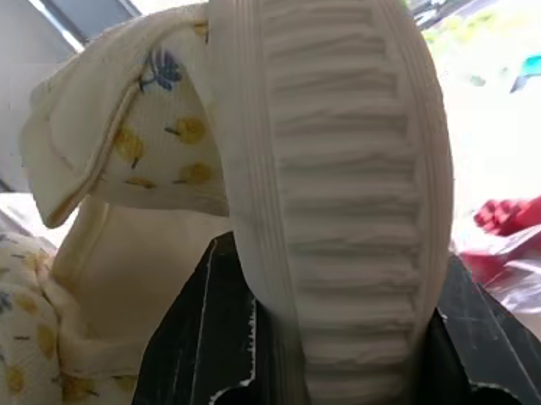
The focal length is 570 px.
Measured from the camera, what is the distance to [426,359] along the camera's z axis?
0.219 feet

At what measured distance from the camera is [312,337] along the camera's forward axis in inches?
2.52

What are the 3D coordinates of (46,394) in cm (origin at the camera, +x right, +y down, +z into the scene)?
(-4.2, 3.6, 10.8)

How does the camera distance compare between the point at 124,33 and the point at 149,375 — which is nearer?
the point at 149,375

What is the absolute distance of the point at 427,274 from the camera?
0.065 metres

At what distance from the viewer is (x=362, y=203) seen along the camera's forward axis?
2.48 inches

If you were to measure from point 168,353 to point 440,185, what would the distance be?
0.036m

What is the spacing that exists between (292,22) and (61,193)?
50mm

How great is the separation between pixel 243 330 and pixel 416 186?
2.5 cm

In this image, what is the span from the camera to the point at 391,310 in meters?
0.064

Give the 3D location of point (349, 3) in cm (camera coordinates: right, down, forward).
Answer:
(1.0, -2.4, 7.0)

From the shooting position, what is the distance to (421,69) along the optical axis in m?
0.067

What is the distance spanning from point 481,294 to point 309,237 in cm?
2.4

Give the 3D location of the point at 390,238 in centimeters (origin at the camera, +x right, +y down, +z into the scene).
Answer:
(1.3, 0.4, 6.3)

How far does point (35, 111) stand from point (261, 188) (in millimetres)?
53

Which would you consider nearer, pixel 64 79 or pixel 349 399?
pixel 349 399

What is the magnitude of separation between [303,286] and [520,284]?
41.4cm

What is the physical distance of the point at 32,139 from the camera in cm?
9.9

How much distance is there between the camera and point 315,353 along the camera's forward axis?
0.064 metres

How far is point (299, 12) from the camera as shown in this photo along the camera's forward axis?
2.76 inches
